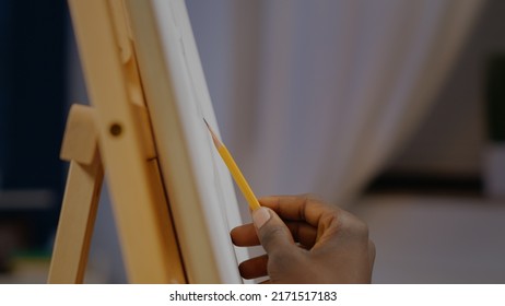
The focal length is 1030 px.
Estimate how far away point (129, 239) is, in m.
0.83
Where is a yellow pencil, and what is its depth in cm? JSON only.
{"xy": [235, 171], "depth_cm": 104.3}
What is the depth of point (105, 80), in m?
0.82
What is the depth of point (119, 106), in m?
0.83
